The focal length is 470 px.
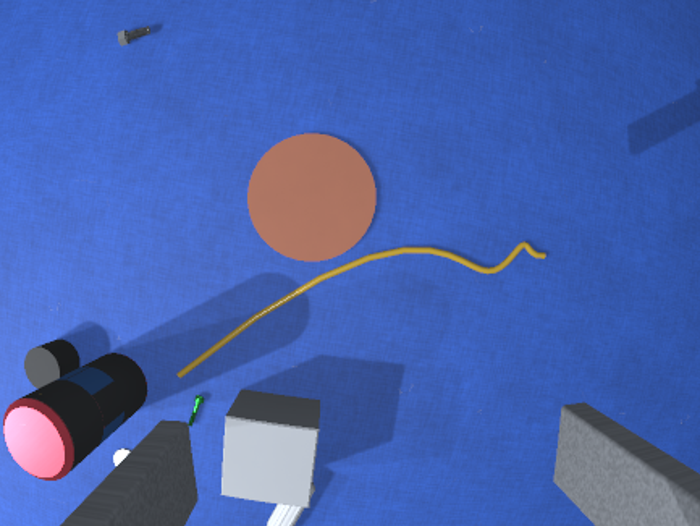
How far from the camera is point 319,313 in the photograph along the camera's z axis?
358 mm

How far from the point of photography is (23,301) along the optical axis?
0.346 m

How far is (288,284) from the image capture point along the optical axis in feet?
1.167

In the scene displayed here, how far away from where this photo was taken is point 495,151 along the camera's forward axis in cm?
35.9

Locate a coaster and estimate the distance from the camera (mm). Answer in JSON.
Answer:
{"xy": [311, 198], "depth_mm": 350}

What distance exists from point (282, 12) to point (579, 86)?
10.27 inches

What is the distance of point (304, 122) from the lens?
0.351m

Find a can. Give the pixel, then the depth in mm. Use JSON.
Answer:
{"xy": [73, 415], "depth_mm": 236}

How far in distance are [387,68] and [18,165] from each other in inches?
12.92

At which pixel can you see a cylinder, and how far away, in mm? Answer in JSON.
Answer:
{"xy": [50, 361], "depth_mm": 315}

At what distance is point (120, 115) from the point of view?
0.344 metres

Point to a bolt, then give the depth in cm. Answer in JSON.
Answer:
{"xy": [196, 408], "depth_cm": 35.1}

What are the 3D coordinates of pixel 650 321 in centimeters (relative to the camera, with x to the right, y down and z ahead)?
(27.5, 5.4, 37.2)

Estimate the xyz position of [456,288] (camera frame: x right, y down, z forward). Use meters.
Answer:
(0.083, 0.020, 0.362)

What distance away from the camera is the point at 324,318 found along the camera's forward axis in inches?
14.10

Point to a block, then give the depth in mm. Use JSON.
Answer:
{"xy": [270, 447], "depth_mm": 297}

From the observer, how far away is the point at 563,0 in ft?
1.169
